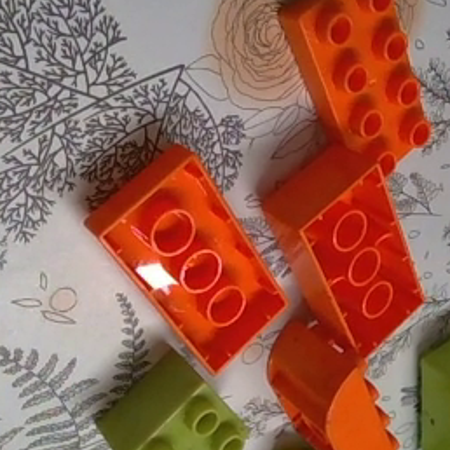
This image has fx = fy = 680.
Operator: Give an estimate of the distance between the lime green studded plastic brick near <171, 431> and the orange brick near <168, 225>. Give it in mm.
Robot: Estimated: 59mm.
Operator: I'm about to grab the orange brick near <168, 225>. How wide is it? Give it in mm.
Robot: Looks like 31mm.
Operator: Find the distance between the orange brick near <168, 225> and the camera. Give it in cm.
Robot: Roughly 17.8cm from the viewpoint.
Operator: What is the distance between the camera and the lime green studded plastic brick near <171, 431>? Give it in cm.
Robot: It's 18.9cm away.
